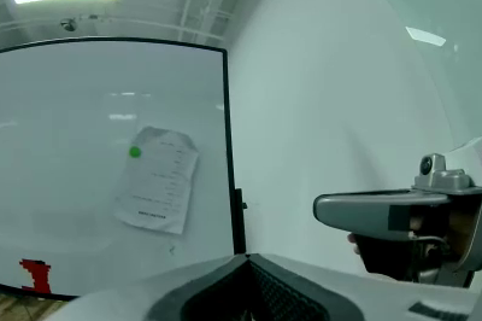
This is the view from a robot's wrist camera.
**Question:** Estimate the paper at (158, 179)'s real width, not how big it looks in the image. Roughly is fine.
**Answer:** 21 cm

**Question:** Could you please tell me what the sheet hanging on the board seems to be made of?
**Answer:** It seems to be made of paper.

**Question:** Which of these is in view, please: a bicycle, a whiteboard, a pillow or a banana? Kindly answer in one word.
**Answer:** Whiteboard

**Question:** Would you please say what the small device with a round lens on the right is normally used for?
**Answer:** It looks like a camera, which is normally used for capturing images or video.

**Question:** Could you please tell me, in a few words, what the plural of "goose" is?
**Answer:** The plural is "geese".

